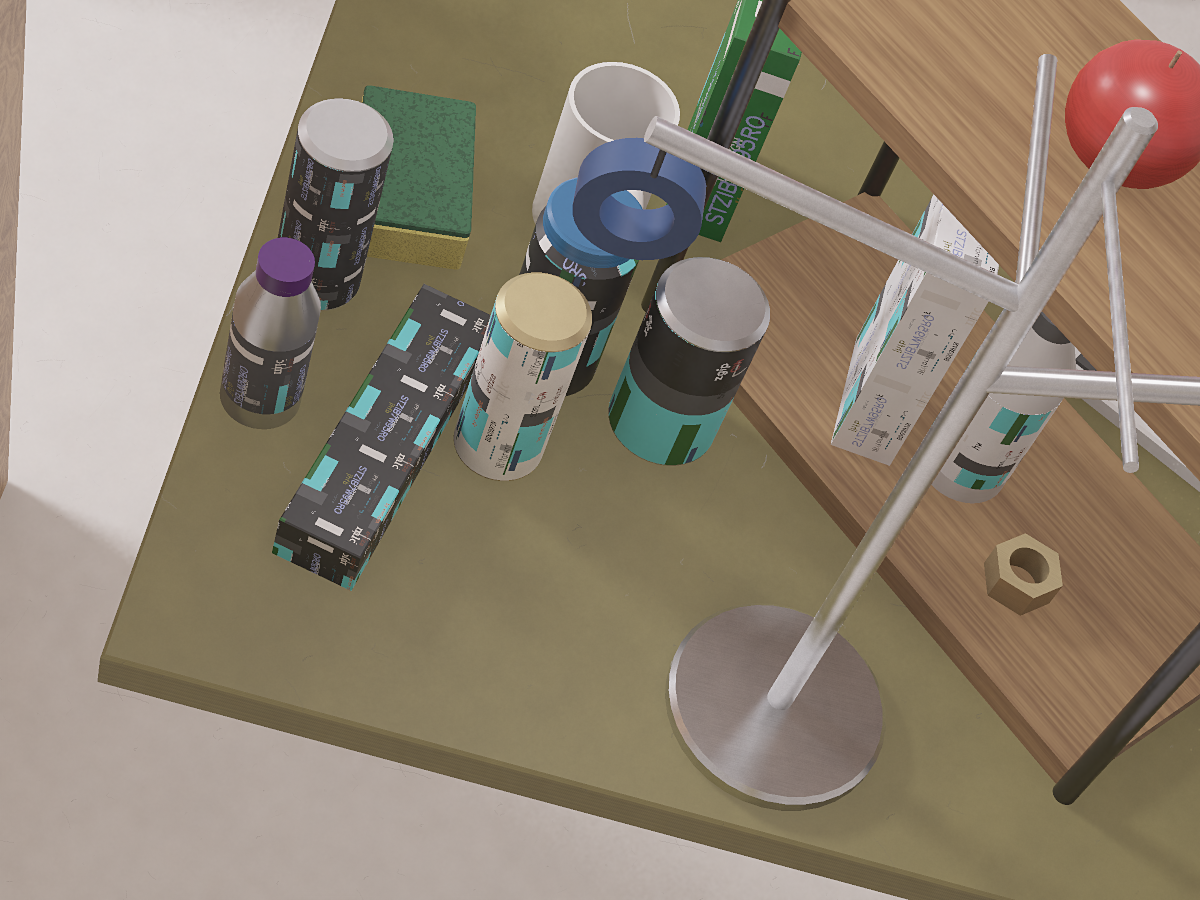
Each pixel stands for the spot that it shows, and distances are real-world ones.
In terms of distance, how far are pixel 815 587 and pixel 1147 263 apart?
28.8 centimetres

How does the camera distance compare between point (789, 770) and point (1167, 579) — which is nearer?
point (789, 770)

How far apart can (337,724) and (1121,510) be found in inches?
19.79

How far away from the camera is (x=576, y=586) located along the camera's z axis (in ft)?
4.177

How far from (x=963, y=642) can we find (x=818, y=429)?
0.518 feet

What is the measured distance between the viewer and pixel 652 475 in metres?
1.329

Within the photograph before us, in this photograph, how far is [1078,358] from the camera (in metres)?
1.438

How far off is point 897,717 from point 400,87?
0.519m

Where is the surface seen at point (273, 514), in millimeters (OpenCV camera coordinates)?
(-181, 36, 1253)

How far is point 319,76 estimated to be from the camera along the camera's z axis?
1.446m

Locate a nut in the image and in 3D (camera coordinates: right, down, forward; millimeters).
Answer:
(1029, 561), at (252, 65, 1325)

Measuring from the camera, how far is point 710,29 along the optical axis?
5.104 feet

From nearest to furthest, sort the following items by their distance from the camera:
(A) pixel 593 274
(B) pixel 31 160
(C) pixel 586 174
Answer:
(C) pixel 586 174
(A) pixel 593 274
(B) pixel 31 160

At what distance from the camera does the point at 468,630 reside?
124.0 centimetres

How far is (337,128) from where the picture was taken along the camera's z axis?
49.01 inches

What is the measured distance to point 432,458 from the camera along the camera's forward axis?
1299 millimetres

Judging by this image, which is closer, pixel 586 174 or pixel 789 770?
pixel 586 174

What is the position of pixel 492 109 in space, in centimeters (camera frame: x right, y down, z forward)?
(-7.0, -22.1, 146.5)
